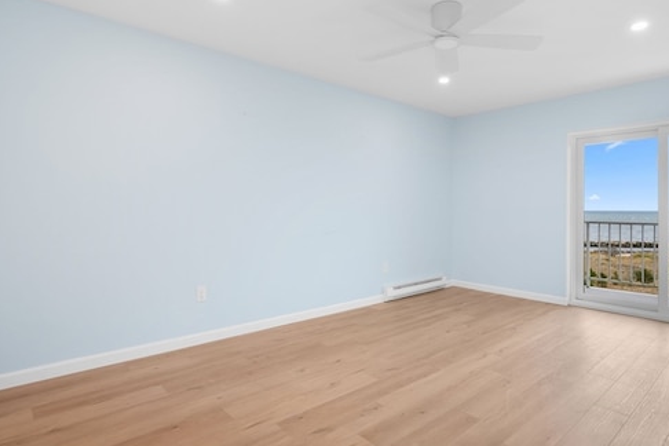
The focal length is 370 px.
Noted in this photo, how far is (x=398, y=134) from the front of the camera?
4.68 meters

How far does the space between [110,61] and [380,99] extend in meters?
2.80

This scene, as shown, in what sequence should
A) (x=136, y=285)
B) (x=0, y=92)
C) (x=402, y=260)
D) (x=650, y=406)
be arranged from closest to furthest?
(x=650, y=406), (x=0, y=92), (x=136, y=285), (x=402, y=260)

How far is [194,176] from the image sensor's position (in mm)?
3177

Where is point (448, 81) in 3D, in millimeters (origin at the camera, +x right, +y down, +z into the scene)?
(1247, -1542, 3804)

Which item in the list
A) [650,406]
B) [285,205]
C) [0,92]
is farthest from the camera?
[285,205]

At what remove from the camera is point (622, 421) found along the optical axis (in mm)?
1879

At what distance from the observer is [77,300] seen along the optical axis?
274cm

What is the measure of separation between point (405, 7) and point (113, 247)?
2677 mm

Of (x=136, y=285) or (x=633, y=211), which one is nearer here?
(x=136, y=285)

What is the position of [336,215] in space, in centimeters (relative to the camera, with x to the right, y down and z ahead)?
(4, -10, 410)

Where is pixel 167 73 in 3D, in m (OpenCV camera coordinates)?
(-1.33, -1.21, 3.03)

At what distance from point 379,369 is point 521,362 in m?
1.05

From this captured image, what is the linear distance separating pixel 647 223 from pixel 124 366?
532cm

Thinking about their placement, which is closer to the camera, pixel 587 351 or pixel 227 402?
pixel 227 402

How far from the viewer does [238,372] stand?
8.78 ft

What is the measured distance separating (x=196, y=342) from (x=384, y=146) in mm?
2941

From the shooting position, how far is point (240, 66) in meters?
3.38

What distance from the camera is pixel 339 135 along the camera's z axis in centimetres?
409

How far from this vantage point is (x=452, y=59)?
8.54 feet

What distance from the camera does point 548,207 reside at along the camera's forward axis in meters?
4.31

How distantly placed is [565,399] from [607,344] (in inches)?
49.7

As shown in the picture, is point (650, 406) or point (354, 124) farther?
point (354, 124)
